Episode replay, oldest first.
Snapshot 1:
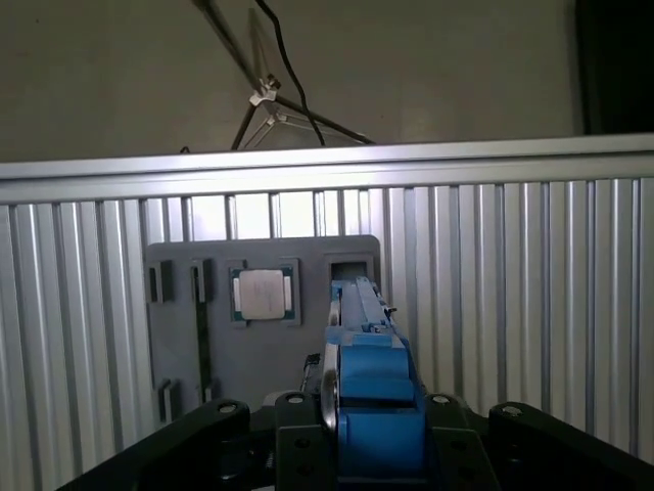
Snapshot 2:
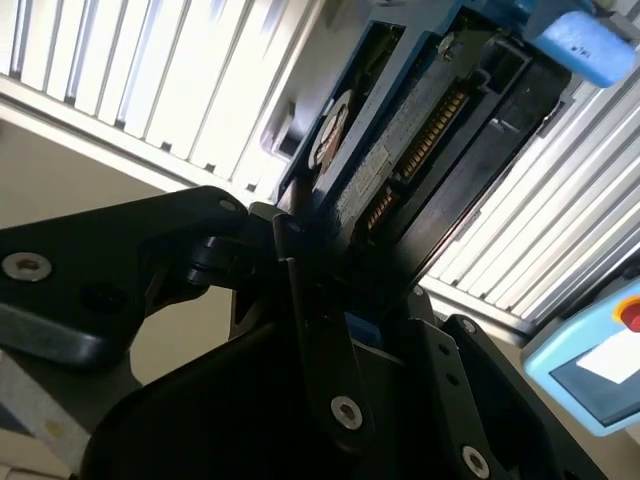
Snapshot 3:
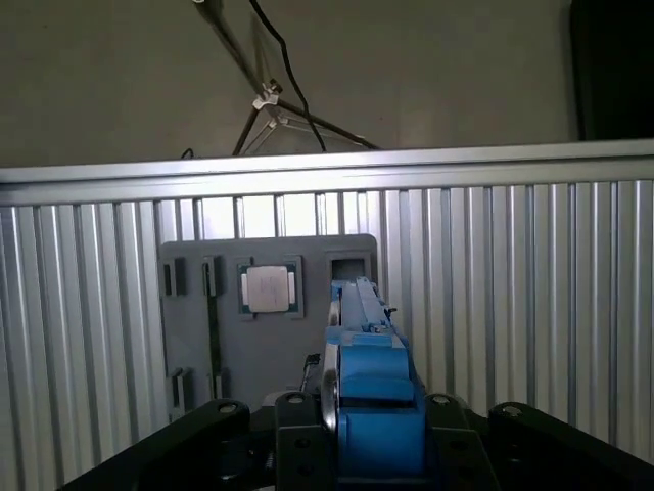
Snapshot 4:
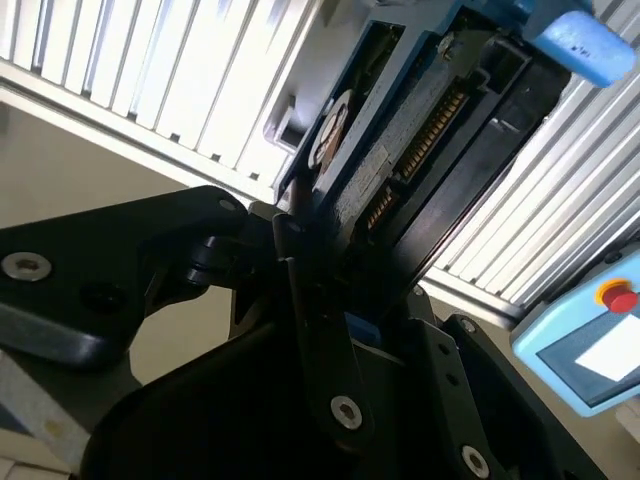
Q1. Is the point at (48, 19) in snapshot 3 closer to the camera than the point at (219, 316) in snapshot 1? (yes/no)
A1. no

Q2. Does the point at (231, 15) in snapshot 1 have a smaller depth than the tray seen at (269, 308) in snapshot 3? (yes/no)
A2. no

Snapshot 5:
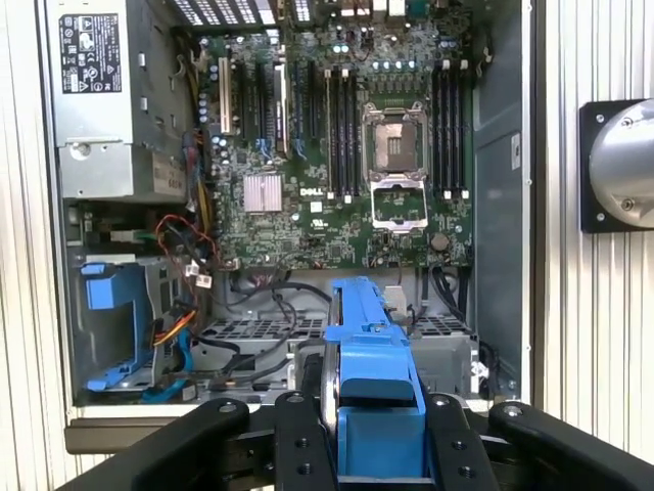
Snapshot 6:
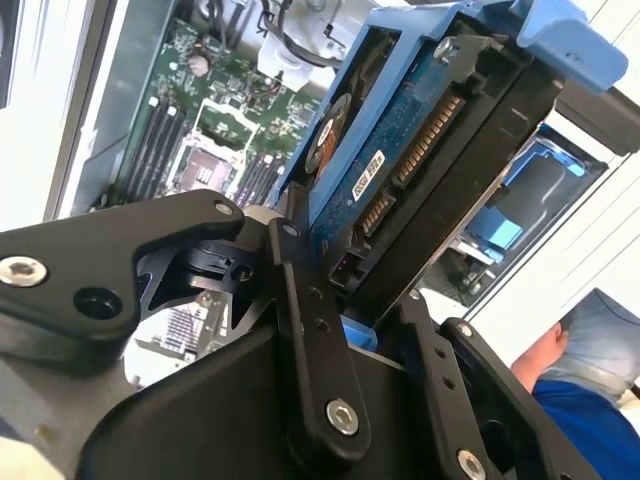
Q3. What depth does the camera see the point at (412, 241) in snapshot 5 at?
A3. 0.502m

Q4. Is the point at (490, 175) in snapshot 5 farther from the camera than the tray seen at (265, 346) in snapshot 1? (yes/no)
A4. yes

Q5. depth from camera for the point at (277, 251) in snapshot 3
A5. 0.384m

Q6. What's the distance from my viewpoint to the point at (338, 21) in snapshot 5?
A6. 0.476m

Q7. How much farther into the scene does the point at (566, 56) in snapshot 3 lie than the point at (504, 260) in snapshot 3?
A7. 0.798m

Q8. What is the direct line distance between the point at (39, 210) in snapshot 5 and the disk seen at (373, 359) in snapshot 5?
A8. 0.582m

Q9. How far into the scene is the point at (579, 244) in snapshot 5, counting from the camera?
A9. 0.520m

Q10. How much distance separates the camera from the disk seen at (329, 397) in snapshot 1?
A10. 0.114m

